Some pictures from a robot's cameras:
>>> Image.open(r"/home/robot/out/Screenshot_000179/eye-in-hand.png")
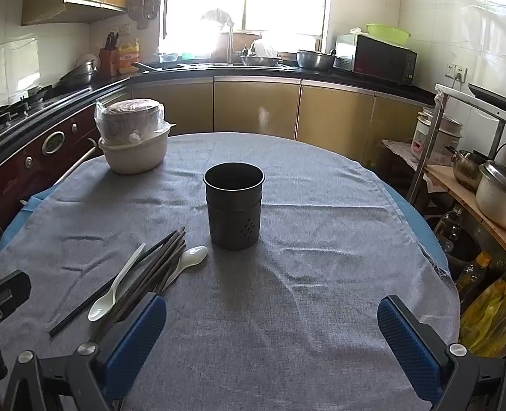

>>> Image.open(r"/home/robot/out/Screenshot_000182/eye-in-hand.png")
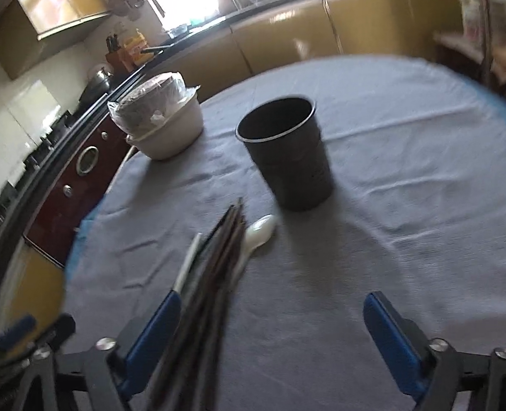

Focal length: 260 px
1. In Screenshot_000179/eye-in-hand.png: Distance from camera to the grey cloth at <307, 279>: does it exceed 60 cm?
no
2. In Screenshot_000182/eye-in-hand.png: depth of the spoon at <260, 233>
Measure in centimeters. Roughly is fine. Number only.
27
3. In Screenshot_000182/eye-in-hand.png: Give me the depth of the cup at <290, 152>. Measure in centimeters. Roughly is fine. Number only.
22
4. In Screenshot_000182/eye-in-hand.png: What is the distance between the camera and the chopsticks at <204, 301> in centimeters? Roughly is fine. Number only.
25
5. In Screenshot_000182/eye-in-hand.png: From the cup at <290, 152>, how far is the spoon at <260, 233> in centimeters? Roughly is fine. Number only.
10
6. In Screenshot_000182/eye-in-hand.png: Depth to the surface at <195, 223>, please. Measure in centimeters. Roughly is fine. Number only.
34
